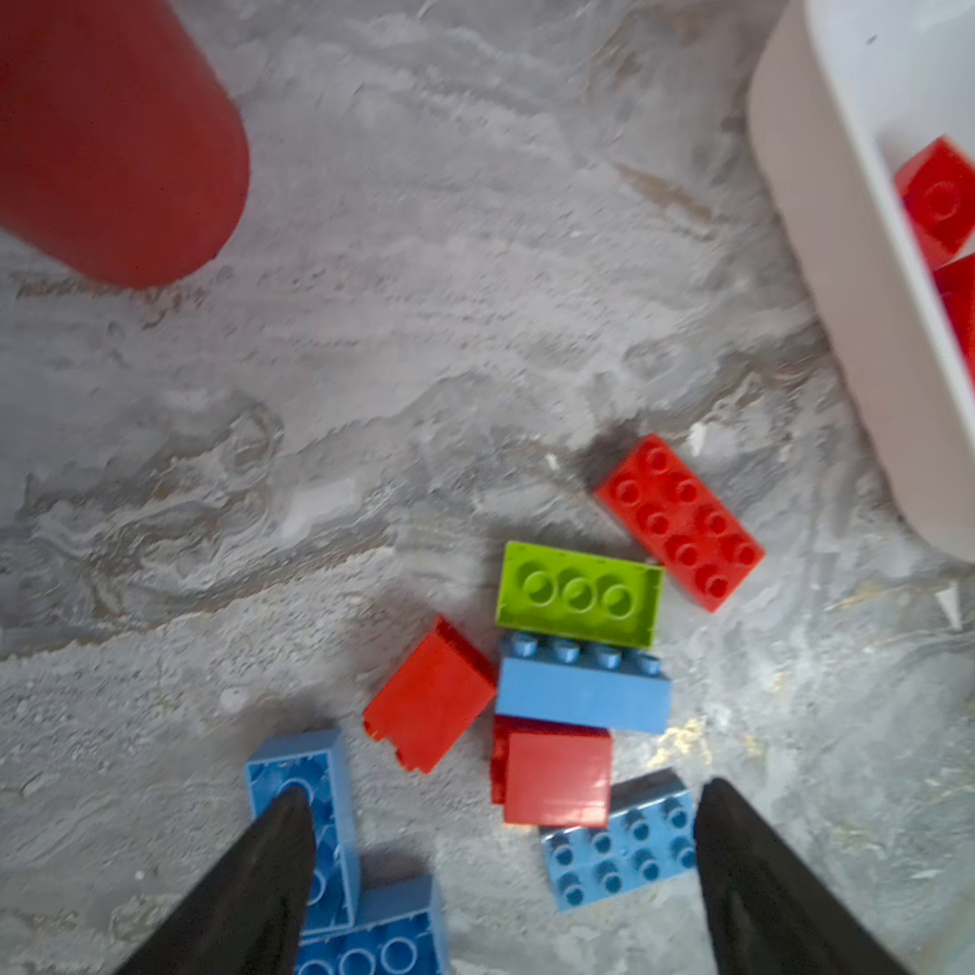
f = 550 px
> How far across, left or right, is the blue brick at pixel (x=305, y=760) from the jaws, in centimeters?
Measured left/right from the fingertips, the blue brick at pixel (x=305, y=760) sits 7.2 cm left.
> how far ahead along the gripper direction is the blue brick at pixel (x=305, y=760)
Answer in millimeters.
The approach-axis offset between the TCP and the blue brick at pixel (x=305, y=760) is 82 mm.
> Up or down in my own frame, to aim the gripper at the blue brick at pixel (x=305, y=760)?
In the gripper's frame, the vertical direction toward the blue brick at pixel (x=305, y=760) is down.
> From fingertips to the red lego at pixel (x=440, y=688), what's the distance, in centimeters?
The red lego at pixel (x=440, y=688) lies roughly 10.5 cm from the fingertips.
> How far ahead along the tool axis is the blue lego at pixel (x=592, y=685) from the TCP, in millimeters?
The blue lego at pixel (x=592, y=685) lies ahead of the gripper tips, along the gripper axis, by 89 mm.
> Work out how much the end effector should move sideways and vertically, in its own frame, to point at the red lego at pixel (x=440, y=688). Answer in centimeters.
The sideways and vertical offset from the gripper's axis to the red lego at pixel (x=440, y=688) is 2.1 cm left and 5.6 cm down.
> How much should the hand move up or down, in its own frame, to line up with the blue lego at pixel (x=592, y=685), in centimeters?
In the gripper's frame, the vertical correction needed to align with the blue lego at pixel (x=592, y=685) is 5.7 cm down.
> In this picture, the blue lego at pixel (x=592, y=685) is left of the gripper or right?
Compared with the jaws, the blue lego at pixel (x=592, y=685) is off to the right.
